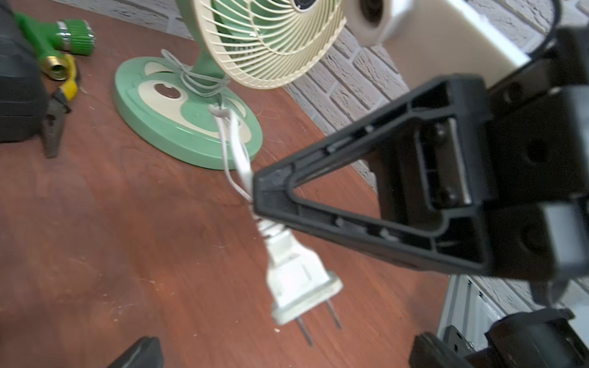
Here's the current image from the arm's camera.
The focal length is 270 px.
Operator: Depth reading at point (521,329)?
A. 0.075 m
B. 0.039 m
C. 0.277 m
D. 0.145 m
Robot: C
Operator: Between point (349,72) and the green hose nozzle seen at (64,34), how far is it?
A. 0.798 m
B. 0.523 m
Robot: B
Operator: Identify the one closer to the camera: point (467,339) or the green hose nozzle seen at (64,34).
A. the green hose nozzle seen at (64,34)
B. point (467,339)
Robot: A
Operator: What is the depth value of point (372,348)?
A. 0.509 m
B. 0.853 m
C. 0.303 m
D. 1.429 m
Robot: C
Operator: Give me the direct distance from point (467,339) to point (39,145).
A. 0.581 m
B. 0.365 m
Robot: A
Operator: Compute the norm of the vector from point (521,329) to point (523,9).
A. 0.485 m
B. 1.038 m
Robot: A
